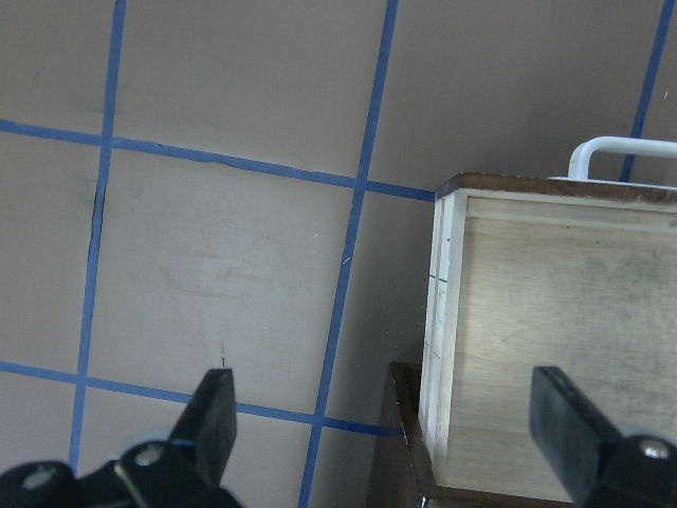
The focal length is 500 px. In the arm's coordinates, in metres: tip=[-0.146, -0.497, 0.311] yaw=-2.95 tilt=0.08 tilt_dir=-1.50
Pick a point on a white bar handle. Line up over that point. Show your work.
White bar handle: pixel (607, 143)
Where the gripper would land: (363, 251)
Error right in the picture ≈ 0.175 m
Error up in the picture ≈ 0.089 m
Picture right, in the arm's axes = (cos(yaw), sin(yaw)) = (cos(-2.95), sin(-2.95)) = (-0.982, -0.190)
Picture up, in the arm's axes = (-sin(yaw), cos(yaw)) = (0.190, -0.982)
Move = error right * picture right + error up * picture up = 0.175 * (-0.982, -0.190) + 0.089 * (0.190, -0.982) = (-0.155, -0.121) m
Target = tip + move = (-0.146, -0.497) + (-0.155, -0.121) = (-0.301, -0.618) m
Distance to move = sqrt((-0.155)^2 + (-0.121)^2) = 0.197 m
Lined up before moving (within 0.02 m)? 0.197 >= 0.02, so no
